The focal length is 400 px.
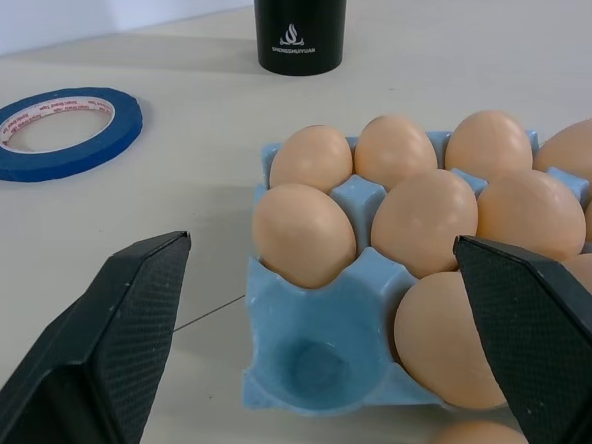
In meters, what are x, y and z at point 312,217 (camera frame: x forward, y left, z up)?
(0.149, -0.006, 0.002)

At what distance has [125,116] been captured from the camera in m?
0.29

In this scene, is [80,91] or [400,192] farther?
[80,91]

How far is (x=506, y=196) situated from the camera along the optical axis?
0.15m

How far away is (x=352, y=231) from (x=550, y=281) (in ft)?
0.29

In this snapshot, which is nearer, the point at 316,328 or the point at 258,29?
the point at 316,328

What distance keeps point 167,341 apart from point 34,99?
318mm

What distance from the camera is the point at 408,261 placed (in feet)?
0.45

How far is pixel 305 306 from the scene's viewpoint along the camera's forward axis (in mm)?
140

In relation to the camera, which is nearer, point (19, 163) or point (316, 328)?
point (316, 328)

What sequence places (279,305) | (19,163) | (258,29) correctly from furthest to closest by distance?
(258,29) > (19,163) > (279,305)

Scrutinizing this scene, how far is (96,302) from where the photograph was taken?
0.07 m

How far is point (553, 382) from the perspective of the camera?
66mm

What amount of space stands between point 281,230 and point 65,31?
424mm

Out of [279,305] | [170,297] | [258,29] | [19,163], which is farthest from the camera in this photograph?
[258,29]

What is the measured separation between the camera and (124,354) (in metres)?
0.07

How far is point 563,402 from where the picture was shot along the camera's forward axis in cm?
6.3

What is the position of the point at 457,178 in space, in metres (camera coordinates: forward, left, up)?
(0.148, -0.061, 0.016)

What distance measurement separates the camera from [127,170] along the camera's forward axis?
0.26 meters

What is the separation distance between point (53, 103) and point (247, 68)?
0.17m

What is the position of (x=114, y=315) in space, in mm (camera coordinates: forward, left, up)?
(63, 29, -15)

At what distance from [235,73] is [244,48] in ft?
0.20
